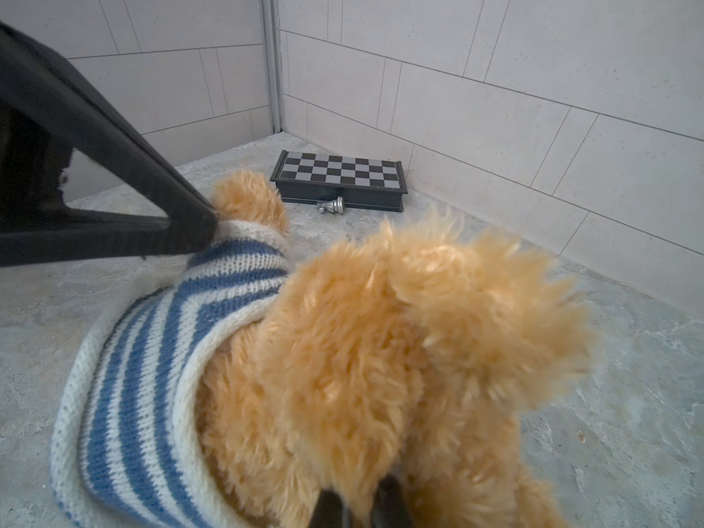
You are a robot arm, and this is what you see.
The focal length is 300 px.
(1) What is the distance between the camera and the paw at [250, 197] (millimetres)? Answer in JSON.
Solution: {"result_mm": 141}
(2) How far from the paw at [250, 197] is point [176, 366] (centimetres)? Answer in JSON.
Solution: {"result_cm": 7.4}
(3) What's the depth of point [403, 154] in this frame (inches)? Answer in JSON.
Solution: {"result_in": 25.9}
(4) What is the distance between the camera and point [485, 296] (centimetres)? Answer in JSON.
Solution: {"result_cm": 6.4}
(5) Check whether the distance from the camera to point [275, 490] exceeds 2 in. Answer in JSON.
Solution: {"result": true}
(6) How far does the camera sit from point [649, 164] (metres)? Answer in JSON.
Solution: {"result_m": 0.426}
